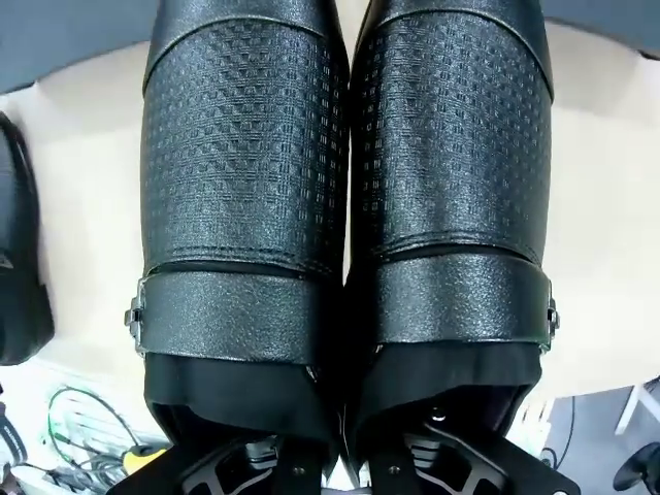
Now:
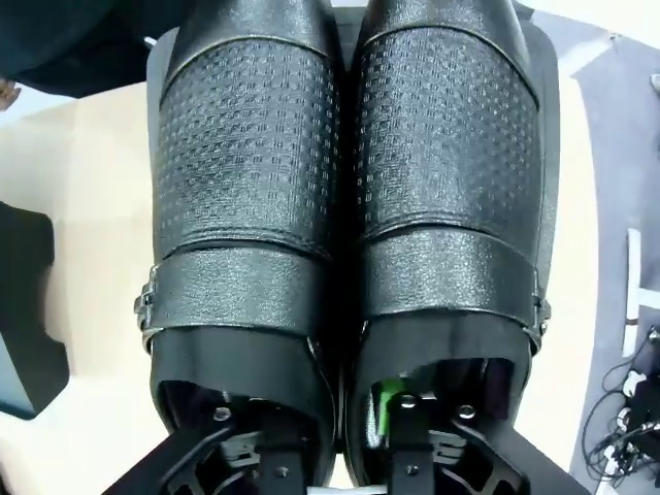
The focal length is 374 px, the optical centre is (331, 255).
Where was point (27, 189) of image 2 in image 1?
out of view
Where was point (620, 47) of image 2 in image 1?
out of view
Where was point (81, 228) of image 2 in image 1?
out of view
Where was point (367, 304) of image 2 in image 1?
on the gripper
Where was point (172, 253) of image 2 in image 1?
on the gripper
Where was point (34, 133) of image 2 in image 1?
out of view
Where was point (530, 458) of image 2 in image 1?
on the gripper
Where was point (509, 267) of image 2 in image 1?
on the gripper
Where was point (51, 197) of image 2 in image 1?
out of view
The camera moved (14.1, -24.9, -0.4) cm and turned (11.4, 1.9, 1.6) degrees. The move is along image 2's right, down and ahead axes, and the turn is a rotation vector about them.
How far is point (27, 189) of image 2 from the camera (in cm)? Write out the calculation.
Same point in image 1: out of view, so can't triangulate
Depth ≈ 28.7 cm
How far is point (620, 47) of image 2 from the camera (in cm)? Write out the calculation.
Same point in image 1: out of view, so can't triangulate
Depth ≈ 104.4 cm
